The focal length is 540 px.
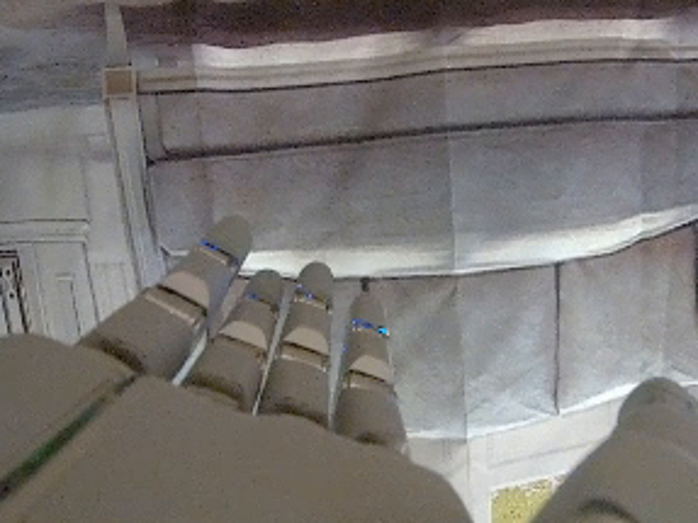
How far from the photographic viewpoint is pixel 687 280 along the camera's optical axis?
1.858ft

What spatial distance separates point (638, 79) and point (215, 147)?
42.3 centimetres

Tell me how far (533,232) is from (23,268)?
48.5cm

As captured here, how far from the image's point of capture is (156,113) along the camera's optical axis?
1.701 ft

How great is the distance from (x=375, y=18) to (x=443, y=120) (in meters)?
0.108

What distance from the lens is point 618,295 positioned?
0.558 m

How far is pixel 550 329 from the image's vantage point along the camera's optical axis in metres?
0.543

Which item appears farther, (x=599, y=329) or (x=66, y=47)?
(x=599, y=329)

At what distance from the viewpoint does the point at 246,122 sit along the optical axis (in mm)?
528

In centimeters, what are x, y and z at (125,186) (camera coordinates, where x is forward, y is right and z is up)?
(52.3, -20.4, 6.3)

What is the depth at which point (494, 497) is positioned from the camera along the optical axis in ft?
1.825

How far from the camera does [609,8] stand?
51.9 cm

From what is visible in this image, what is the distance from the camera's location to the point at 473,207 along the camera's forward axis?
20.66 inches

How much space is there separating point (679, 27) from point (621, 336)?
29.9 cm

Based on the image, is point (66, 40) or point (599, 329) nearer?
point (66, 40)

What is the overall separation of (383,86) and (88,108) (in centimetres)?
26.7

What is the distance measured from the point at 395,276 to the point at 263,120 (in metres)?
0.187

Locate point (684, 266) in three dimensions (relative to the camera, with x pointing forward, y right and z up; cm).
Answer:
(56.5, 36.9, -0.5)

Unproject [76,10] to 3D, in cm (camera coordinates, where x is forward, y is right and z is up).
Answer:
(51.0, -23.6, 20.2)

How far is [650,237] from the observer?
0.558m
